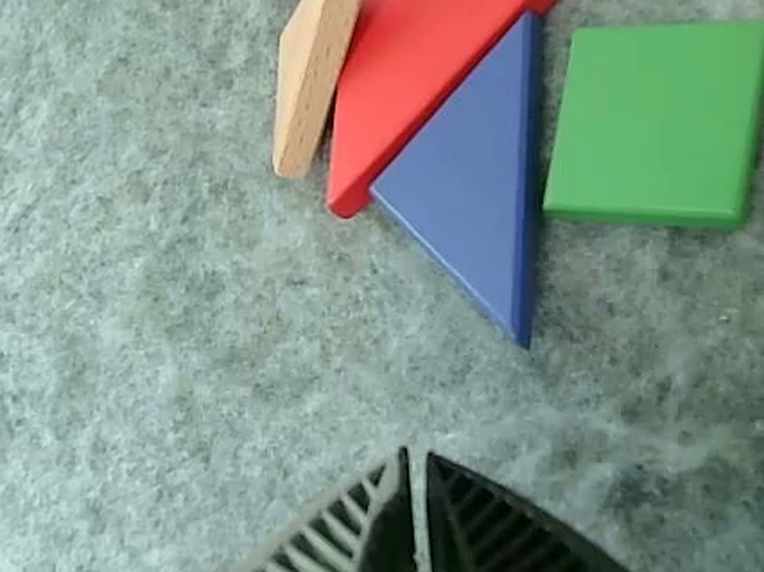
Prompt: How far would I have to move to get from the small tan triangle at (318, 33) to the blue triangle at (458, 185) in a straight line?
Response: It comes to 4.2 centimetres.

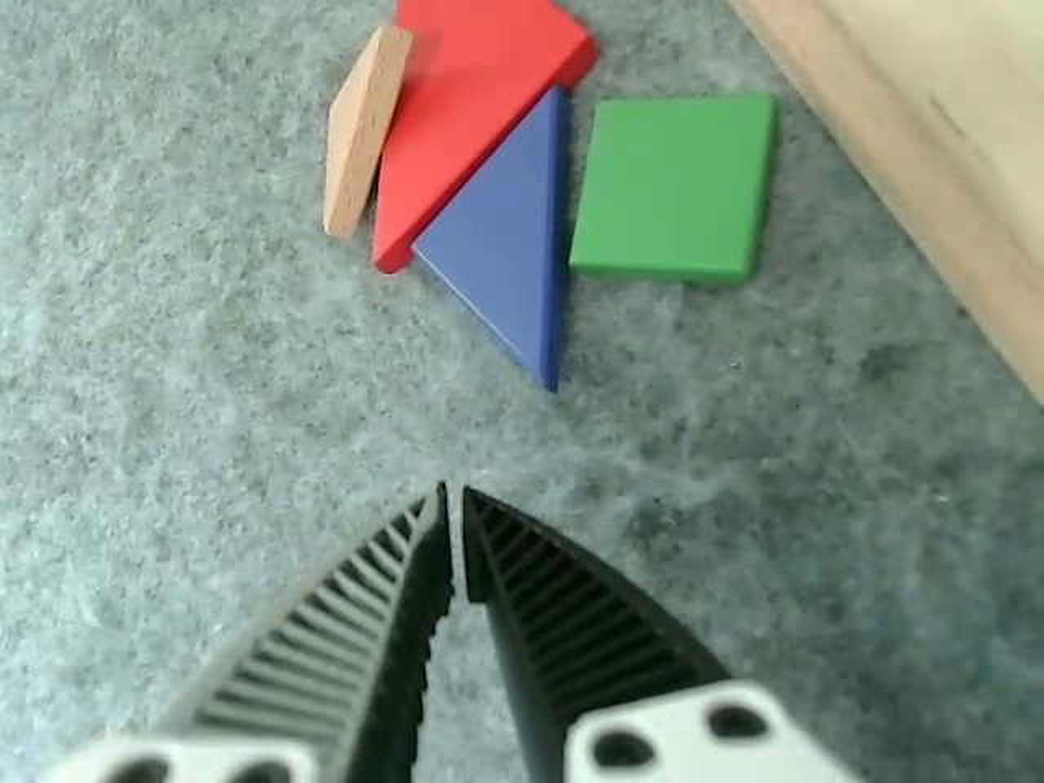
Prompt: How far would I have to move to get from the small tan triangle at (364, 105) to the red triangle at (486, 57) in a straight line?
Response: It comes to 2.9 centimetres.

